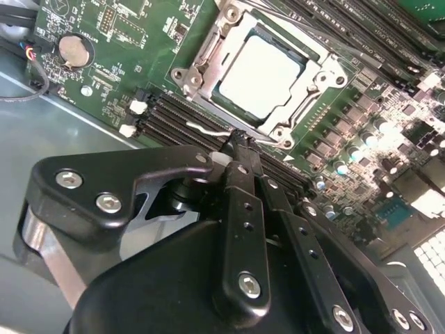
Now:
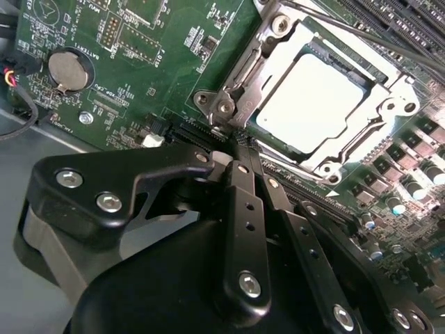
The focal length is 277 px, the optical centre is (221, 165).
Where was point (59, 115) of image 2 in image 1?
[65, 89]
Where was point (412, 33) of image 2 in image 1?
[333, 21]
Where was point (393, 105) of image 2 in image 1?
[324, 77]
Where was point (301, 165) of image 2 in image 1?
[258, 129]
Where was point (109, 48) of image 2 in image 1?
[106, 33]
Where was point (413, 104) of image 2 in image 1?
[342, 78]
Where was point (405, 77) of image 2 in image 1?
[332, 55]
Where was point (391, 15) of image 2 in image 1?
[315, 7]
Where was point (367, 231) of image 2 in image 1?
[322, 194]
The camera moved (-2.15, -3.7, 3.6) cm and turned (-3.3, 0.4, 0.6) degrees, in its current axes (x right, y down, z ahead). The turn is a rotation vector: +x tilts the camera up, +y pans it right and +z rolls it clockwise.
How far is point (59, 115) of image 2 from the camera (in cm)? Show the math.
Match in image 1: (65, 89)
Lens distortion: small
Corrected for the turn = (65, 89) rotated by (3.3, -0.4, -0.6) degrees = (59, 73)
Shift in y = 73 - 115 = -42 px
Pixels from centre = 73 - 165 = -92 px
Depth = (focal length * move down - pixels from centre * move ahead) / shift = (277 * (-3.7) - (-92) * 3.6) / (-42) = (-1024.9 - (-331.2)) / (-42) = -693.7 / (-42) = 16.5 cm
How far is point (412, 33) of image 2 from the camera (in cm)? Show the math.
Match in image 1: (333, 21)
Lens distortion: small
Corrected for the turn = (333, 21) rotated by (3.3, -0.4, -0.6) degrees = (333, -1)
Shift in x = 333 - 412 = -79 px
Pixels from centre = 333 - 221 = 112 px
Depth = (focal length * move right - pixels from centre * move ahead) / shift = (277 * (-2.15) - 112 * 3.6) / (-79) = (-595.55 - 403.2) / (-79) = -998.75 / (-79) = 12.6 cm
